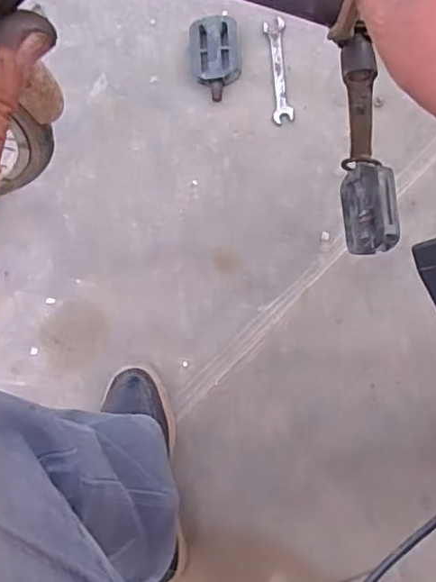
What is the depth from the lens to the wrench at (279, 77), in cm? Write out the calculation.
Edge pixels: (270, 21), (282, 124)
Real size across the view ≈ 14.2 cm
Apparent size = √((282 − 270)² + (124 − 21)²) = 104 px
Focal length ≈ 590 px
Distance from the camera = focal length × real size / apparent size = 590 × 14.2 / 104 = 80.6 cm
